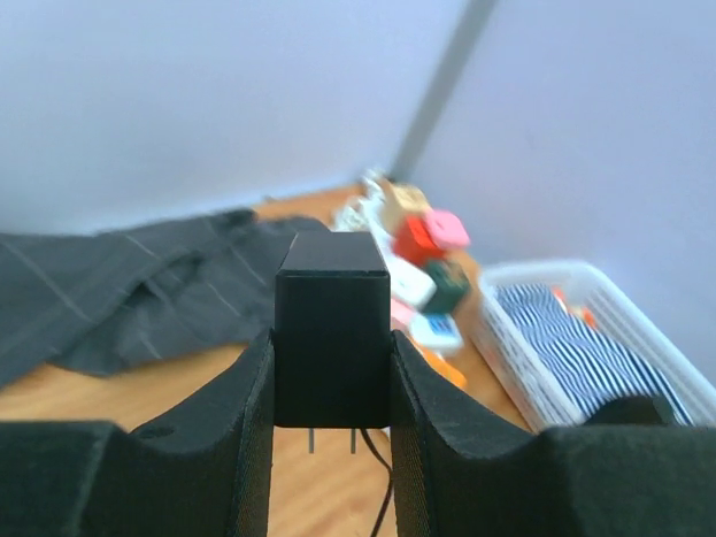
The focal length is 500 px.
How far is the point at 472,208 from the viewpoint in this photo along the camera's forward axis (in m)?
0.930

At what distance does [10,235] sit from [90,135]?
14.0 centimetres

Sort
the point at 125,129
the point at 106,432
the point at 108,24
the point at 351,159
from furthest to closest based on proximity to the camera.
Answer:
the point at 351,159 → the point at 125,129 → the point at 108,24 → the point at 106,432

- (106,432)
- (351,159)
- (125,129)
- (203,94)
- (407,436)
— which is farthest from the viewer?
(351,159)

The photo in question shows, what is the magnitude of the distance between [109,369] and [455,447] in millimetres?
513

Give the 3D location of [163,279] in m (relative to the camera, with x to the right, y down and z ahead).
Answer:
(-0.217, 0.013, 0.544)

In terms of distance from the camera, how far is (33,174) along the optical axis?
20.71 inches

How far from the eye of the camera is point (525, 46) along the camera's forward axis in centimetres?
78.5

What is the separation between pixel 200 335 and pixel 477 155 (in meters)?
0.599

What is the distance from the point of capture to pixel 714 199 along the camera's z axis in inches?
26.20

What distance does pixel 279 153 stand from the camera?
762mm

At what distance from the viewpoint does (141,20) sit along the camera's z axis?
1.618 feet

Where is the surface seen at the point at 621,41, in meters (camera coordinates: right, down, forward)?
(0.362, -0.312, 0.694)

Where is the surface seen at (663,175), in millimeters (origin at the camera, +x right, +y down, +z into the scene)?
(423, -129, 699)

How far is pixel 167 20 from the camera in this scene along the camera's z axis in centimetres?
51.0

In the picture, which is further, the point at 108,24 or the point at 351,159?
the point at 351,159

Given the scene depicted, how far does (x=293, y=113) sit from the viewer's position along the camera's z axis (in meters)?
0.725

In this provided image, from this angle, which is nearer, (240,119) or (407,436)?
(407,436)

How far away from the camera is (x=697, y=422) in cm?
66.3

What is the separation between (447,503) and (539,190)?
834mm

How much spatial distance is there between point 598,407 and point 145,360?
0.425 metres

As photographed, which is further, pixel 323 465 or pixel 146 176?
pixel 146 176

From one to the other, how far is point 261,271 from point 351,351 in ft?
1.728
